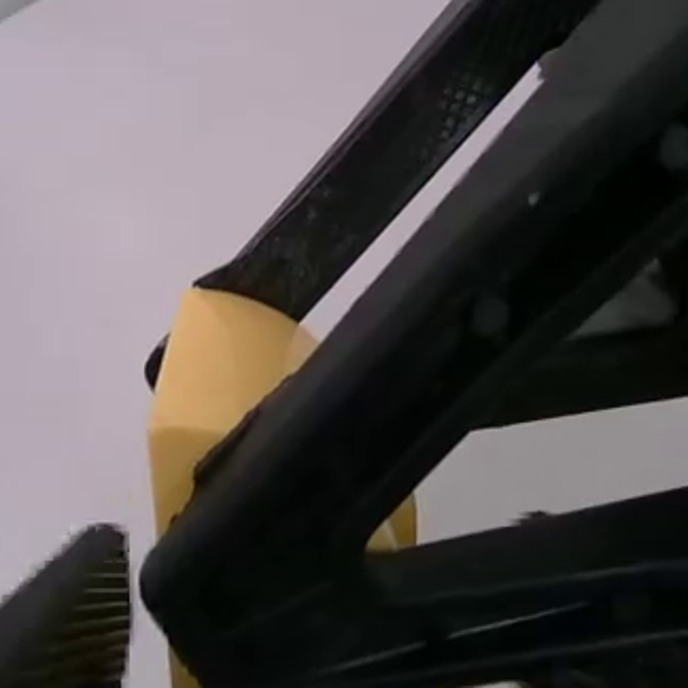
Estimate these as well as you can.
how about the yellow block, up or down from the gripper axis in the gripper cam? Answer: up
What's the camera's distance to the yellow block? Use centimetres. Round it. Answer: 8 cm
